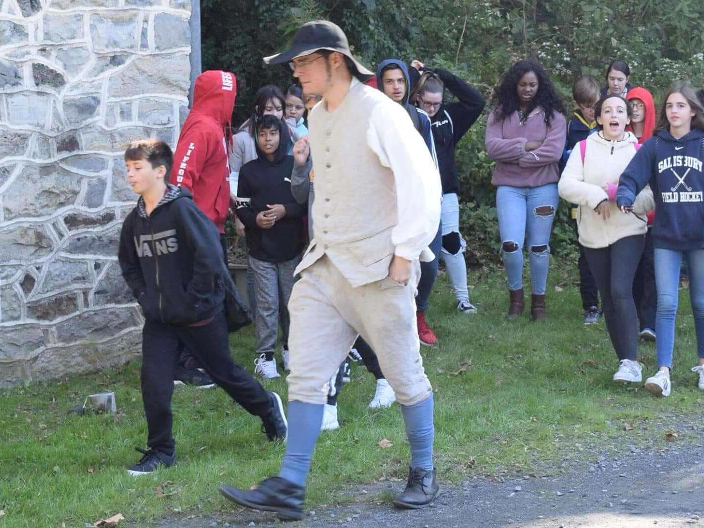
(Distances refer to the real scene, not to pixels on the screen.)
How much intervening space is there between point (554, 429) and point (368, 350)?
3.68ft

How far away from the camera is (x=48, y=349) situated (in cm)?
805

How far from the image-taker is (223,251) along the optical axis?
7015 millimetres

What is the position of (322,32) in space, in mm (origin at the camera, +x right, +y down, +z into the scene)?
(-121, -960, 4940)

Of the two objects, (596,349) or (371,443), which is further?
(596,349)

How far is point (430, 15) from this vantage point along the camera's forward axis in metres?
13.5

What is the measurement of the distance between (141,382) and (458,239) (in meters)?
3.41

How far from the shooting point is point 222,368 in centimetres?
596

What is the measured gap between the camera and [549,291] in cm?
1037

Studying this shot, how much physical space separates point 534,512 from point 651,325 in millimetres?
3819

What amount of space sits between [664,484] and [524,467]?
65 centimetres

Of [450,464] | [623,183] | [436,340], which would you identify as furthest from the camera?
[436,340]

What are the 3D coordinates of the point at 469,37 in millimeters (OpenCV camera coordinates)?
(1370, -2651, 14016)

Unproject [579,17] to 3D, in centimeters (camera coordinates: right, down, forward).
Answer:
(283, -307, 1501)

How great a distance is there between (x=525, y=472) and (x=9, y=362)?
3743mm

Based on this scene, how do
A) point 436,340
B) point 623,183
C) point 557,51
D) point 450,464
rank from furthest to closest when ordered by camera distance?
point 557,51
point 436,340
point 623,183
point 450,464

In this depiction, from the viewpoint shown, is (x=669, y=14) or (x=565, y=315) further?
(x=669, y=14)

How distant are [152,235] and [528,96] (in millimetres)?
4115

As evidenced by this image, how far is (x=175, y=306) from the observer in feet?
19.0

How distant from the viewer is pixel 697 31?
15.0m

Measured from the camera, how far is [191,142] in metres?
7.37

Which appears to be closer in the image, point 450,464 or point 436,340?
point 450,464

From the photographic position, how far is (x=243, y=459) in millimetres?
5931
